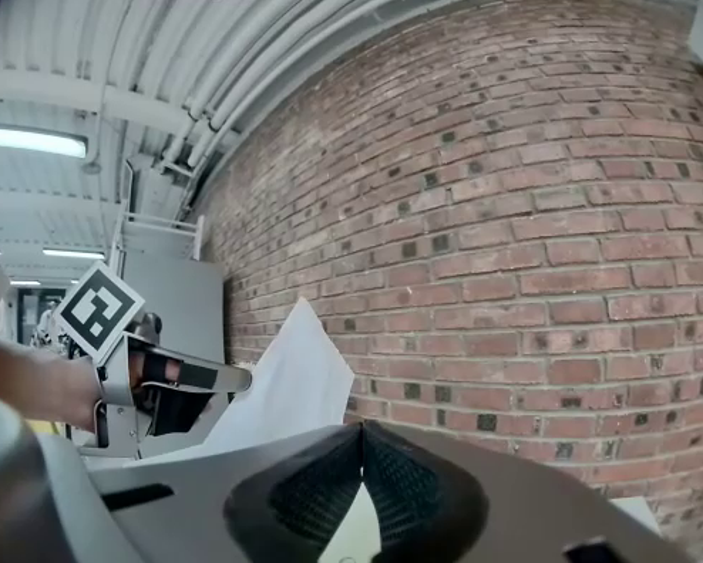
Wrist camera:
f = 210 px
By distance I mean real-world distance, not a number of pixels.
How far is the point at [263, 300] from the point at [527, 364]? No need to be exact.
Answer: Roughly 91 centimetres in a straight line.
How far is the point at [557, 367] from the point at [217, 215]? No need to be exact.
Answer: Roughly 191 centimetres in a straight line.
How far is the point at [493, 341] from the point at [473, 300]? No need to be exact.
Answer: Roughly 10 centimetres in a straight line.
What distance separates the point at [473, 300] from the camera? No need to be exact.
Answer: Looks like 41 centimetres.
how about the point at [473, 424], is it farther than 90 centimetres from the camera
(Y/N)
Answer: N
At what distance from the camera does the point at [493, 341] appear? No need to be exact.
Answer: 37 centimetres or so.
